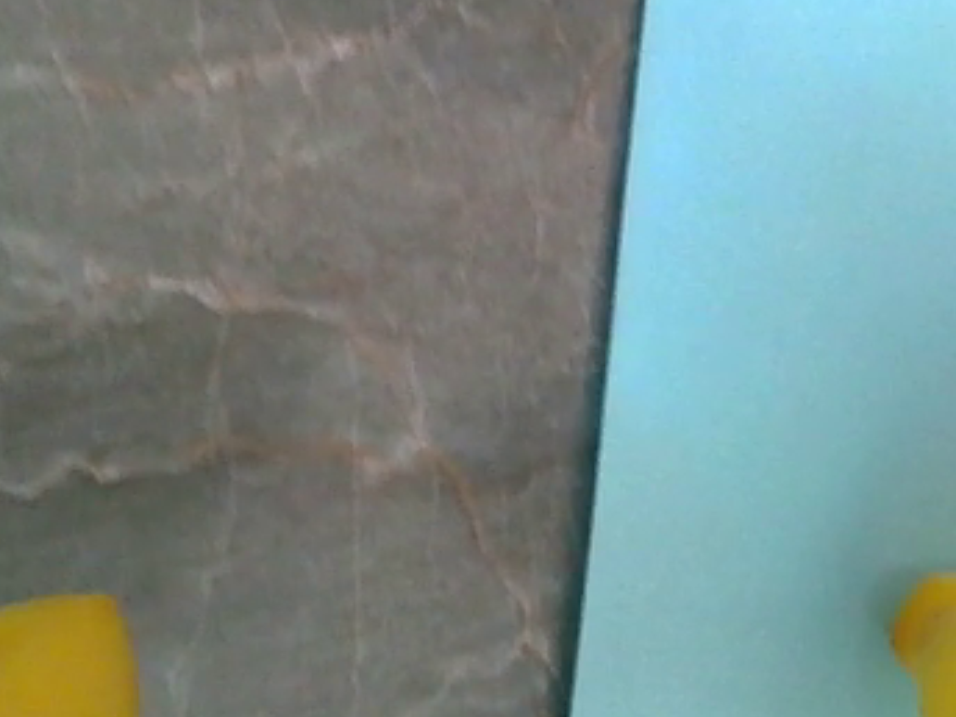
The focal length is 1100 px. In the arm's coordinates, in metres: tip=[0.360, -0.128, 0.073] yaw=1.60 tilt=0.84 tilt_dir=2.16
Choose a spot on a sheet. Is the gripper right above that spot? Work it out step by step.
Sheet: pixel (832, 268)
Spot straight below the gripper: (324, 505)
Error right in the image ≈ 0.099 m
Error up in the image ≈ 0.025 m
Image right, in the arm's axes = (cos(yaw), sin(yaw)) = (cos(1.60), sin(1.60)) = (-0.029, 1.000)
Image up, in the arm's axes = (-sin(yaw), cos(yaw)) = (-1.000, -0.029)
Move = error right × image right + error up × image up = 0.099 × (-0.029, 1.000) + 0.025 × (-1.000, -0.029) = (-0.028, 0.098) m
Target = tip + move = (0.360, -0.128) + (-0.028, 0.098) = (0.332, -0.030) m
Distance to move = √((-0.028)² + 0.098²) = 0.102 m
Lined up (within 0.02 m)? 0.102 ≥ 0.02, so no
